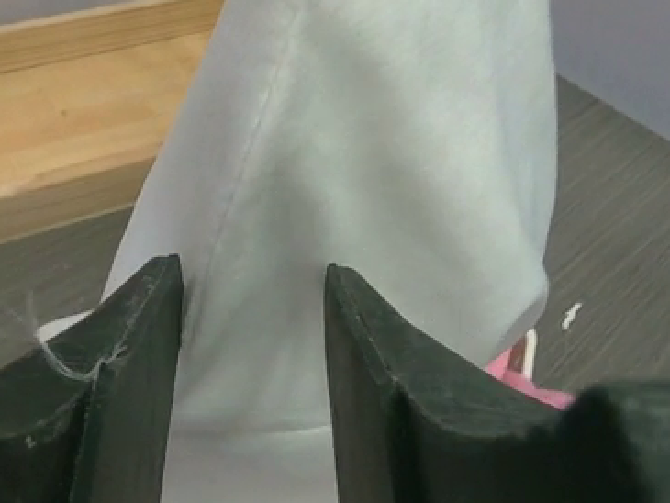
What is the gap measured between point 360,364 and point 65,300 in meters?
0.495

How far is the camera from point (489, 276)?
0.182 meters

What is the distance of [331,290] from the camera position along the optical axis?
133mm

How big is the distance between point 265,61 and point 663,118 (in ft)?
2.670

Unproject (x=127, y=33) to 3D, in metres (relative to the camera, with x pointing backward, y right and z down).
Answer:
(-0.736, -0.222, -0.233)

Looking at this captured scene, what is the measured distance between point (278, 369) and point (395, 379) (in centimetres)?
9.4

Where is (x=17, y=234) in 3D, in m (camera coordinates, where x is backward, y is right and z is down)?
(-0.569, -0.261, -0.014)

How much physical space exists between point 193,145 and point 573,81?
2.561 ft

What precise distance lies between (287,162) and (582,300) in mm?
525

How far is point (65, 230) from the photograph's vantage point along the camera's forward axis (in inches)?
23.10

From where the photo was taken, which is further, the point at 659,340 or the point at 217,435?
the point at 659,340

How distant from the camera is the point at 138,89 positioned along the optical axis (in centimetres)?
70.6

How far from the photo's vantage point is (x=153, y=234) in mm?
159

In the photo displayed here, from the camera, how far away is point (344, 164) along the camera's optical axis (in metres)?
0.155

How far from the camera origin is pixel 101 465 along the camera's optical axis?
3.01 inches

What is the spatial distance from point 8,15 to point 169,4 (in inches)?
6.64

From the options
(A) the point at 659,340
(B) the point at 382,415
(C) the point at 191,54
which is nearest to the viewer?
(B) the point at 382,415

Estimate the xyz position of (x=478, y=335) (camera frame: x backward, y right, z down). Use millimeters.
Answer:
(-190, 36, 21)

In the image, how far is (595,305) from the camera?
62.1 cm

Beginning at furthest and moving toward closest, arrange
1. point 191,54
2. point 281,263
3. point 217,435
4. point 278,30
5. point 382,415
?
point 191,54 → point 217,435 → point 281,263 → point 278,30 → point 382,415

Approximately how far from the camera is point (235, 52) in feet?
0.444

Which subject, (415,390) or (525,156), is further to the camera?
(525,156)

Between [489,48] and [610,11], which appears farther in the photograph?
[610,11]
